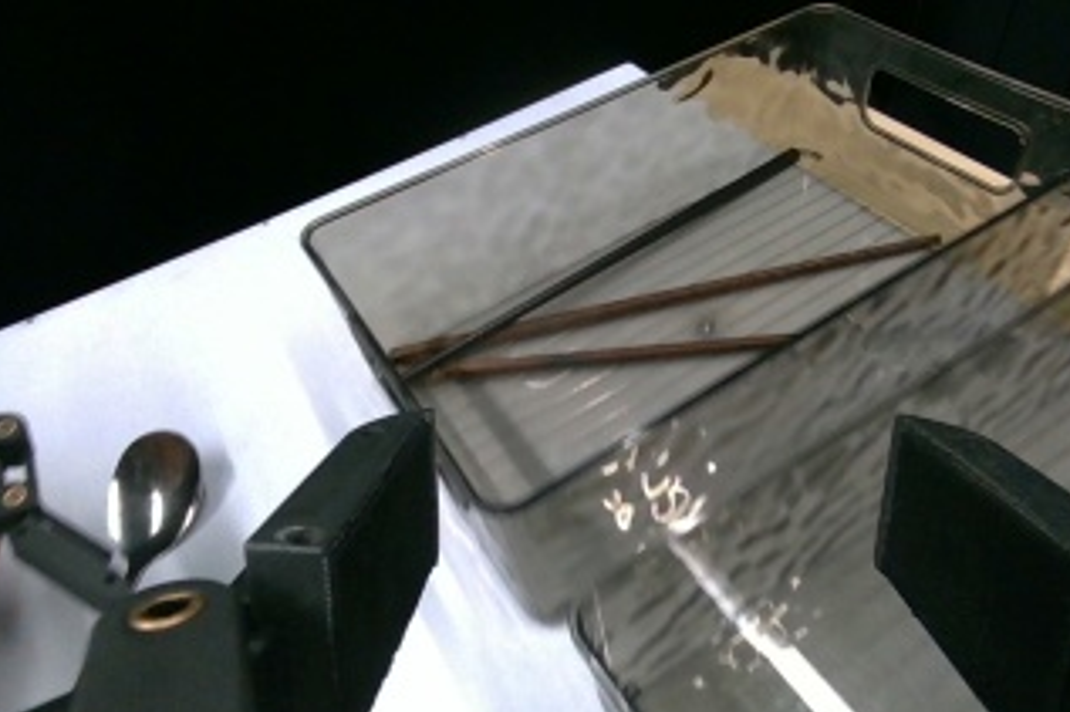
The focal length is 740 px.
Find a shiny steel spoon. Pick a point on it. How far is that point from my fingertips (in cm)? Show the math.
Where the fingertips would meet: at (644, 461), depth ≈ 11.2 cm
Shiny steel spoon: at (156, 487), depth ≈ 27.2 cm
Ahead = object depth - fingertip depth = 27.2 - 11.2 = 16.0 cm
Right of the fingertips ≈ -16.9 cm
Down from the fingertips ≈ 2.2 cm
Total distance = √(ahead² + right² + down²) = √(16.0² + (-16.9)² + 2.2²) = 23.4 cm
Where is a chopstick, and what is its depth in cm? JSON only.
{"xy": [649, 302], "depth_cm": 32.4}
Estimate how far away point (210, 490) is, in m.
0.293
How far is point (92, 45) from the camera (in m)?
0.610
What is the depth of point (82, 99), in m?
0.627
